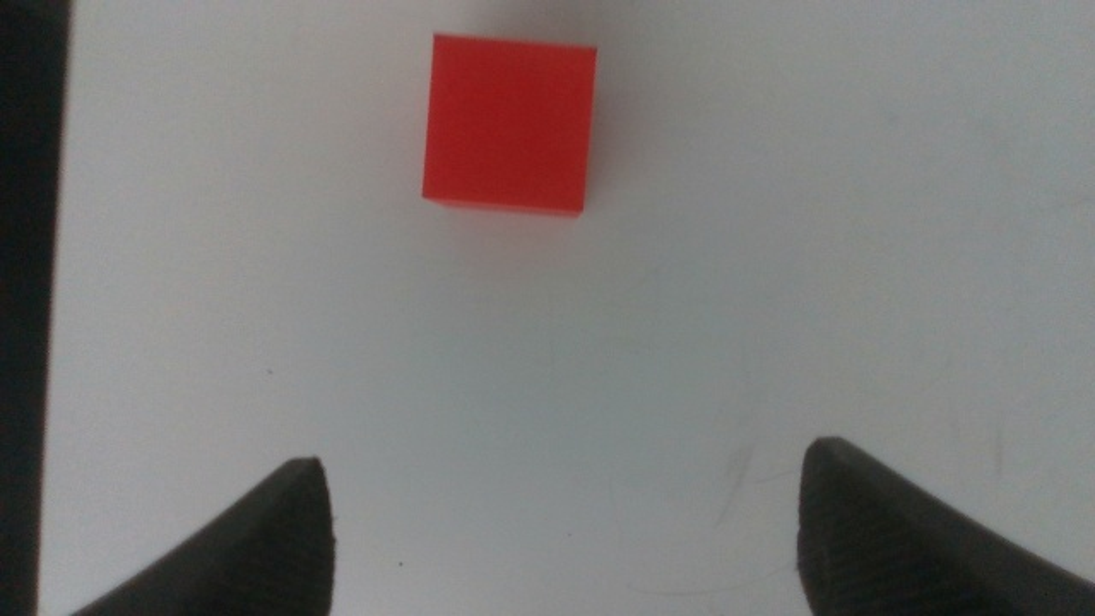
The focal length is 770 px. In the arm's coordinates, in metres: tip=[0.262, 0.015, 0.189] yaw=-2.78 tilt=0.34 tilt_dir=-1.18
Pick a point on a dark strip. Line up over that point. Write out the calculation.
Dark strip: at (26, 308)
Where the gripper would land: (569, 367)
Gap right in the picture ≈ -0.198 m
Gap up in the picture ≈ 0.031 m
Picture right, in the arm's axes = (cos(yaw), sin(yaw)) = (cos(-2.78), sin(-2.78)) = (-0.935, -0.354)
Picture up, in the arm's axes = (-sin(yaw), cos(yaw)) = (0.354, -0.935)
Move = gap right × picture right + gap up × picture up = -0.198 × (-0.935, -0.354) + 0.031 × (0.354, -0.935) = (0.196, 0.041) m
New position = tip + move = (0.262, 0.015) + (0.196, 0.041) = (0.458, 0.056) m
Distance to move = √(0.196² + 0.041²) = 0.200 m
Lined up before moving (within 0.02 m)? 0.200 ≥ 0.02, so no
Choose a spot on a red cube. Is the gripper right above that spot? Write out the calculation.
Red cube: at (510, 118)
Where the gripper would land: (569, 367)
Gap right in the picture ≈ -0.014 m
Gap up in the picture ≈ 0.081 m
Picture right, in the arm's axes = (cos(yaw), sin(yaw)) = (cos(-2.78), sin(-2.78)) = (-0.935, -0.354)
Picture up, in the arm's axes = (-sin(yaw), cos(yaw)) = (0.354, -0.935)
Move = gap right × picture right + gap up × picture up = -0.014 × (-0.935, -0.354) + 0.081 × (0.354, -0.935) = (0.042, -0.071) m
New position = tip + move = (0.262, 0.015) + (0.042, -0.071) = (0.304, -0.056) m
Distance to move = √(0.042² + (-0.071)²) = 0.082 m
Lined up (within 0.02 m)? 0.082 ≥ 0.02, so no
